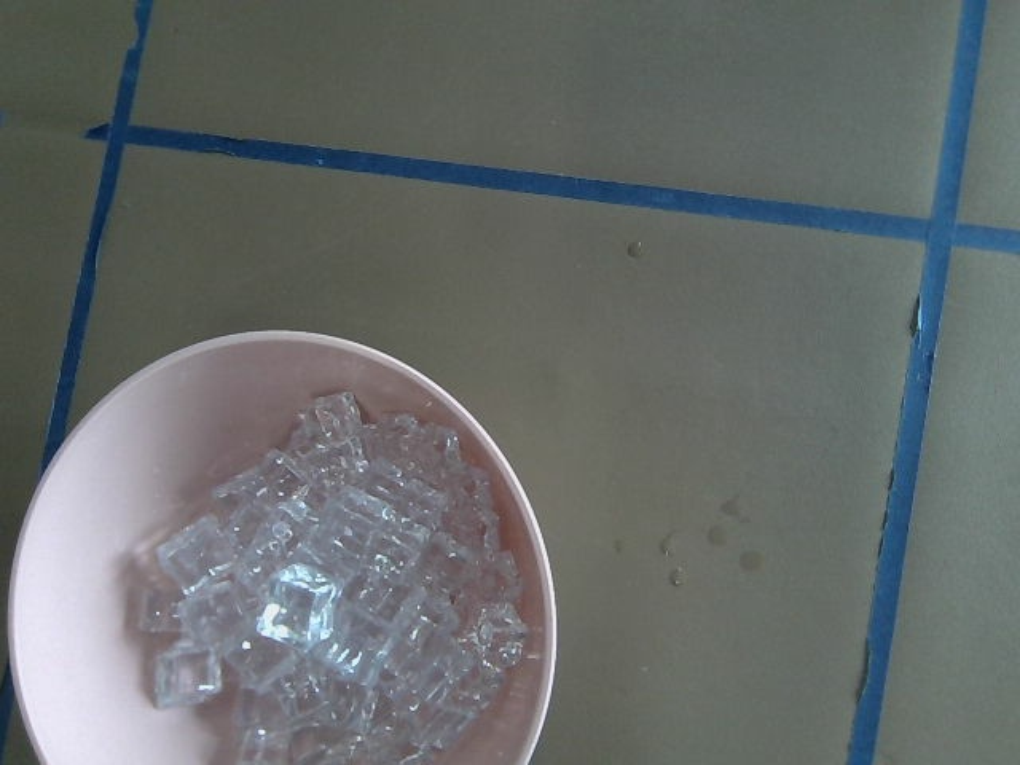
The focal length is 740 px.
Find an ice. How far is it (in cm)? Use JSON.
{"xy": [188, 681], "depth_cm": 31.4}
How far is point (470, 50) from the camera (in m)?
0.36
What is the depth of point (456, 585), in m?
0.30
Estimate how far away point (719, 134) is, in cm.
33.9
